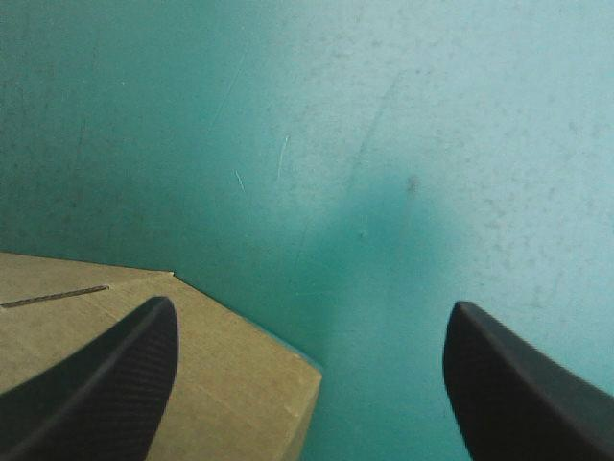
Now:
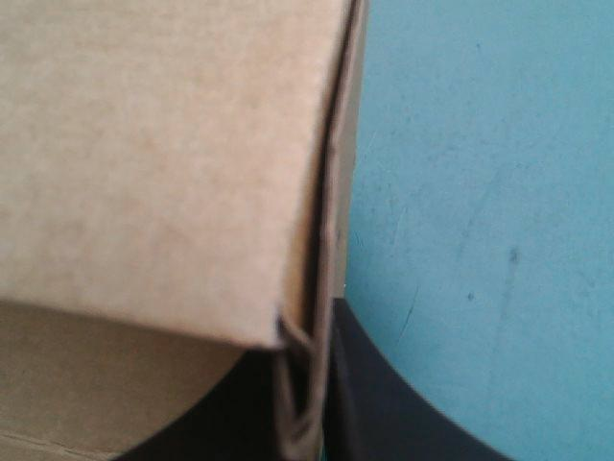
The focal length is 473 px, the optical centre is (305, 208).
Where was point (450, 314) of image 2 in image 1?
[341, 256]
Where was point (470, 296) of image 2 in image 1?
[363, 235]
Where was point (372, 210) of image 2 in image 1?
[250, 142]
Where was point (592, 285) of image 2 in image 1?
[502, 214]
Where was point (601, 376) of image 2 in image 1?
[507, 316]
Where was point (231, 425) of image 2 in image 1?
on the gripper
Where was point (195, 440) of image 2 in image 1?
on the gripper
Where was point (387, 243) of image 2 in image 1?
[269, 180]
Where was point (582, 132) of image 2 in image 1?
[501, 18]
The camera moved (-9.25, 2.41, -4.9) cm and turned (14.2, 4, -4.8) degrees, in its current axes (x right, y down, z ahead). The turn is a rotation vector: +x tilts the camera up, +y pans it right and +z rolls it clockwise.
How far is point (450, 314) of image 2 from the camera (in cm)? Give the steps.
Match in image 1: (341, 256)
Lens distortion: small
With the camera's turn undone = (341, 256) rotated by (-14.2, -4, 4.8) degrees = (299, 381)
Shift in x = 299 − 450 = -151 px
Pixels from centre = 299 − 305 = -6 px
Depth = (focal length × move right − pixels from centre × move ahead) ÷ shift = (473 × (-9.25) − (-6) × (-4.9)) ÷ (-151) = (-4375.25 − 29.4) ÷ (-151) = -4404.65 ÷ (-151) = 29.2 cm
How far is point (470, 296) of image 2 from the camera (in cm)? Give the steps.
Match in image 1: (363, 235)
Lens distortion: small
With the camera's turn undone = (363, 235) rotated by (-14.2, -4, 4.8) degrees = (324, 360)
Shift in x = 324 − 470 = -146 px
Pixels from centre = 324 − 305 = 19 px
Depth = (focal length × move right − pixels from centre × move ahead) ÷ shift = (473 × (-9.25) − 19 × (-4.9)) ÷ (-146) = (-4375.25 − (-93.1)) ÷ (-146) = -4282.15 ÷ (-146) = 29.3 cm
